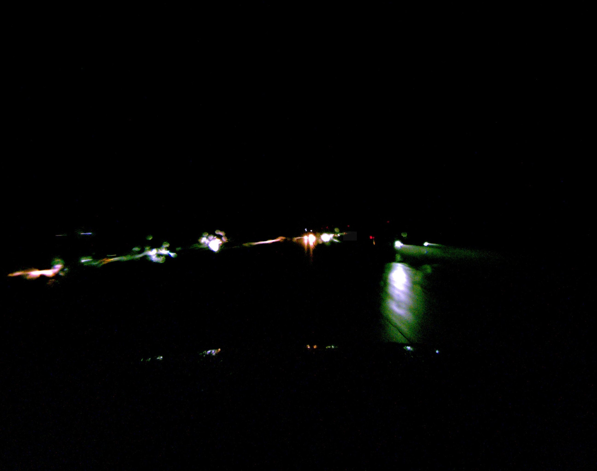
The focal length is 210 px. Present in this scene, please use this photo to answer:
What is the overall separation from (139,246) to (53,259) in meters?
12.8

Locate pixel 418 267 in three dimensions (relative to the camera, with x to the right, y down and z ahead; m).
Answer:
(5.92, 1.46, 10.48)

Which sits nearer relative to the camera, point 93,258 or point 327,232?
point 327,232

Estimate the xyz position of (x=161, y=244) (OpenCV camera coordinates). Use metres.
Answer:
(-21.17, 1.03, 32.18)

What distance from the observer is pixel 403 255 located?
1492cm

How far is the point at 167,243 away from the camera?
3432 centimetres

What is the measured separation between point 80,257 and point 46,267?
815cm

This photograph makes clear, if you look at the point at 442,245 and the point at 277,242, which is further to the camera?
the point at 277,242

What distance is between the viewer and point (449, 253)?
1486cm

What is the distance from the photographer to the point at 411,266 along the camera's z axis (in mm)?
10753

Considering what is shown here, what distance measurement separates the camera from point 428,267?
10514 millimetres

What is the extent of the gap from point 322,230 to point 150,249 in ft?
106

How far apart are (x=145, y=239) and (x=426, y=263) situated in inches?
1254

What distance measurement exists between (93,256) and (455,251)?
29.5 m

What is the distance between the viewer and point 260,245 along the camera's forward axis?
29.0 metres

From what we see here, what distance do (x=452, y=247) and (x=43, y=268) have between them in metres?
25.1

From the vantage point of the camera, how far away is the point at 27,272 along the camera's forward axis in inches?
447

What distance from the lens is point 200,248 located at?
30.5m

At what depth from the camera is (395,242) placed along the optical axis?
1525 cm

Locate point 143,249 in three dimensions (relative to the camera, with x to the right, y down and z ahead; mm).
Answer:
(-20009, 1454, 26921)

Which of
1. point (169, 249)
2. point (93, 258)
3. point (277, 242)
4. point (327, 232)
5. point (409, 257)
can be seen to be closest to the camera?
point (327, 232)

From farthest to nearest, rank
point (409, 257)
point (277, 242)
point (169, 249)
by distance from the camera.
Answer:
point (277, 242) → point (169, 249) → point (409, 257)

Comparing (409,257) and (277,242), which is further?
(277,242)
